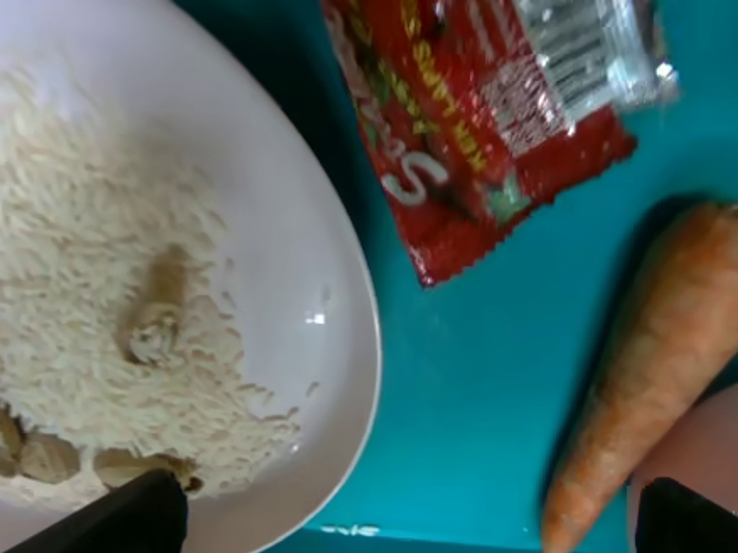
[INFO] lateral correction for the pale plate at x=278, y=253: left
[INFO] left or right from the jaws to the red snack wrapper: right
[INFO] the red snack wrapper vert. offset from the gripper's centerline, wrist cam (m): 0.057 up
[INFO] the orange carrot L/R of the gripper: right
